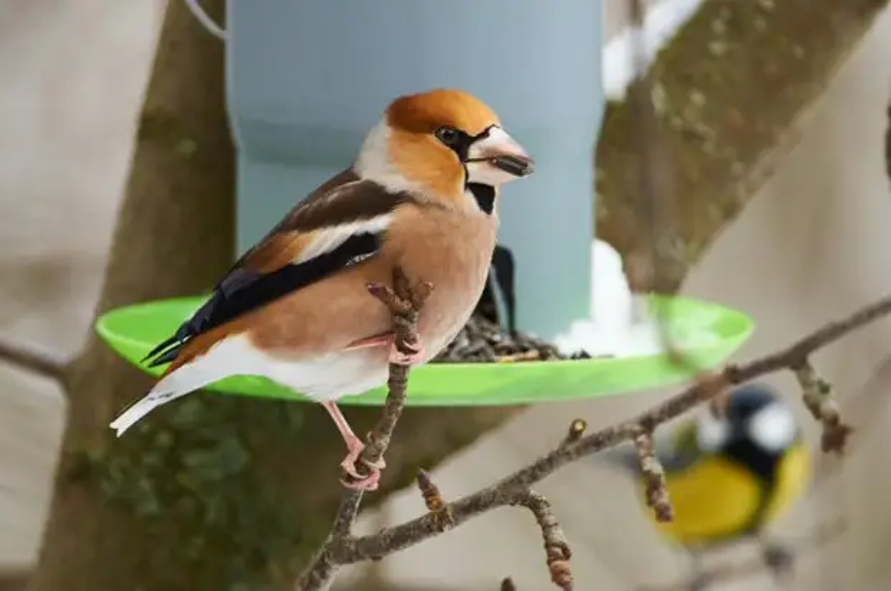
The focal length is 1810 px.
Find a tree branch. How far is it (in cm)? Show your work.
Location: (594, 443)
Edges: (335, 564), (887, 305)
Apparent span = sqrt((887 - 335)^2 + (564 - 305)^2) = 610 px
True span ≈ 21.0 cm
Distance = focal length * true span / apparent span = 1810 * 21.0 / 610 = 62.3 cm
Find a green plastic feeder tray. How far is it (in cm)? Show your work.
Location: (476, 377)
Edges: (97, 331), (723, 360)
Apparent span = sqrt((723 - 97)^2 + (360 - 331)^2) = 627 px
True span ≈ 23.0 cm
Distance = focal length * true span / apparent span = 1810 * 23.0 / 627 = 66.4 cm
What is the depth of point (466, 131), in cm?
62.7
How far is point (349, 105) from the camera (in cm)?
68.3
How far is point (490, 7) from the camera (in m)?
0.673
